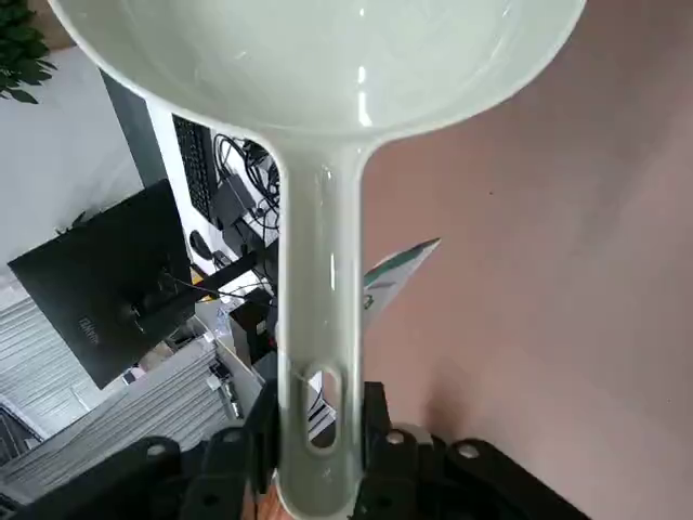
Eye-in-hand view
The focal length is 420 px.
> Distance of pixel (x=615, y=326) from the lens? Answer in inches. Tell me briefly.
The camera is separated from pixel (x=615, y=326) by 18.6 in.
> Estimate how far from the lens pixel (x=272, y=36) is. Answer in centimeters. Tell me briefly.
From the lens, pixel (x=272, y=36) is about 19.5 cm away.
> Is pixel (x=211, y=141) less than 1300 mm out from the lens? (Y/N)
Y
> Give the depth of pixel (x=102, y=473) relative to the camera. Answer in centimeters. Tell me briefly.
Relative to the camera, pixel (x=102, y=473) sits at a depth of 9.3 cm.
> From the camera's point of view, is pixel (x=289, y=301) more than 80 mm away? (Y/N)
Y
